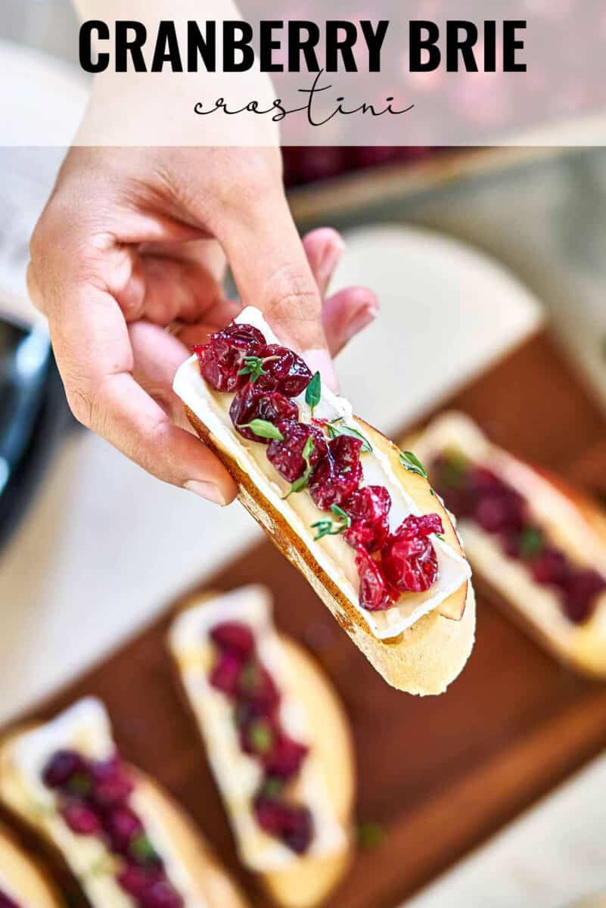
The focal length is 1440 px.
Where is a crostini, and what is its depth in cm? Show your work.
Position in the image: (337, 503)
Endpoints: (212, 337), (460, 669)
Size in the image = sqrt((460 - 212)^2 + (669 - 337)^2) = 414 px
True size: about 9.3 cm
Depth = focal length * true size / size in the image = 1440 * 9.3 / 414 = 32.3 cm
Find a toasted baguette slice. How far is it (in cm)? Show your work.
Position in the image: (329, 561)
Endpoints: (194, 357), (460, 670)
Size in the image = sqrt((460 - 194)^2 + (670 - 357)^2) = 411 px
True size: about 9.3 cm
Depth = focal length * true size / size in the image = 1440 * 9.3 / 411 = 32.6 cm
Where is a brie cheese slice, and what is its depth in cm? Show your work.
Position in the image: (304, 503)
Endpoints: (192, 356), (432, 609)
Size in the image = sqrt((432 - 192)^2 + (609 - 356)^2) = 349 px
True size: about 7.8 cm
Depth = focal length * true size / size in the image = 1440 * 7.8 / 349 = 32.2 cm
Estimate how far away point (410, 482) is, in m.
0.33
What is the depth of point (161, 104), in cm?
36.0
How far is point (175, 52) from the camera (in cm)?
36.2
